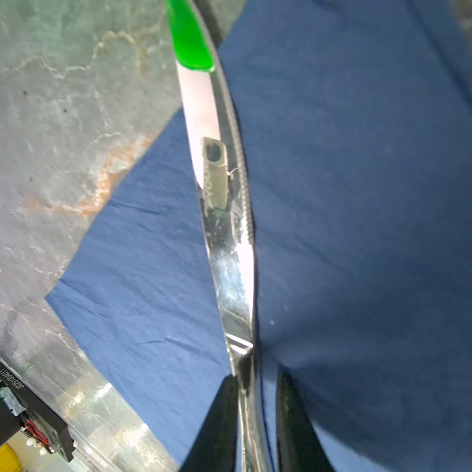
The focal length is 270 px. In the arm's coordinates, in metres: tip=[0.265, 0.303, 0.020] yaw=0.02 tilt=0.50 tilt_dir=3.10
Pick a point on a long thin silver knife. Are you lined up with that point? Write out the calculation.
Long thin silver knife: at (210, 116)
Where the gripper would land: (253, 392)
Offset right in the picture ≈ -0.014 m
Offset up in the picture ≈ 0.082 m
Picture right, in the arm's axes = (cos(yaw), sin(yaw)) = (cos(0.02), sin(0.02)) = (1.000, 0.020)
Picture up, in the arm's axes = (-sin(yaw), cos(yaw)) = (-0.020, 1.000)
Move = offset right × picture right + offset up × picture up = -0.014 × (1.000, 0.020) + 0.082 × (-0.020, 1.000) = (-0.016, 0.082) m
Goal = tip + move = (0.265, 0.303) + (-0.016, 0.082) = (0.249, 0.385) m
Distance to move = √((-0.016)² + 0.082²) = 0.084 m
Lined up (within 0.02 m)? 0.084 ≥ 0.02, so no
